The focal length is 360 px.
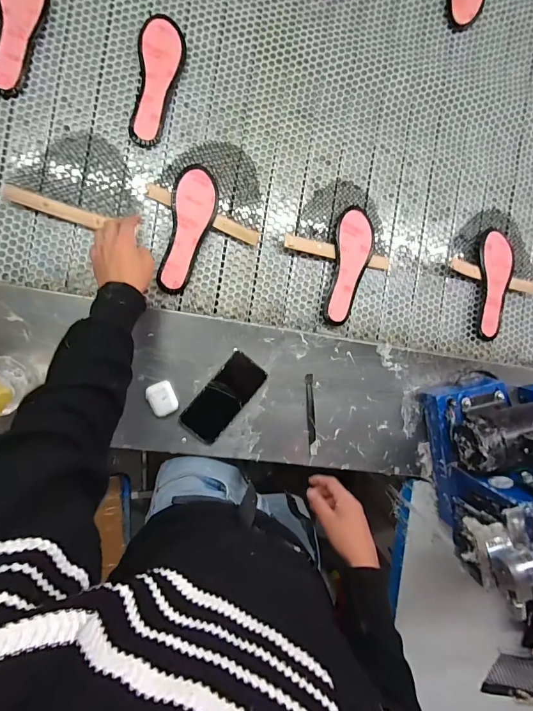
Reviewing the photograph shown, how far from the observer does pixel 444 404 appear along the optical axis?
66.2cm

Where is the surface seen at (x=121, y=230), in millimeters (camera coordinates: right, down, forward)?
(-207, -182, 495)

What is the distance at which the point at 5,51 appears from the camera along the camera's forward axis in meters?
0.559

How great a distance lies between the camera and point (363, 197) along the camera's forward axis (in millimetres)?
689

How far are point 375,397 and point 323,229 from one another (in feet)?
1.127

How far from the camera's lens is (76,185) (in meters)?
0.602

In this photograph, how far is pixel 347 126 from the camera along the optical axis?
2.186ft

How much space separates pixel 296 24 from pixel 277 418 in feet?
2.475

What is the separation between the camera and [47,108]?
22.88 inches

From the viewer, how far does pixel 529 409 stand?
60.8 cm

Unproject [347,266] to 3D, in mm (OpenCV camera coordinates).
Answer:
(157, -177, 673)

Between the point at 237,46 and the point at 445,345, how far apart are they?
2.331 feet

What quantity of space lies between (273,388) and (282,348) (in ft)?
0.250

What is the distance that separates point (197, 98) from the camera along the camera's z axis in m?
0.618

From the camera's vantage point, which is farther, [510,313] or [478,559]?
[510,313]

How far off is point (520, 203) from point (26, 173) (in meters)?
0.976

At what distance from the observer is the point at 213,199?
0.621 m

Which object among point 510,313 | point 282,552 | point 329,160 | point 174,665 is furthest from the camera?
point 510,313

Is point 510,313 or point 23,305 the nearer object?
point 23,305

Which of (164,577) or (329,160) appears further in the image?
(329,160)

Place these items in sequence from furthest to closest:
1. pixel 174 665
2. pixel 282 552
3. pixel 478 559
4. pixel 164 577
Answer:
pixel 478 559
pixel 282 552
pixel 164 577
pixel 174 665

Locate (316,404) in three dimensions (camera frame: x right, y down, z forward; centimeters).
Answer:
(9.4, 8.6, 68.1)

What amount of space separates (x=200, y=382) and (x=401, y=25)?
81.1cm
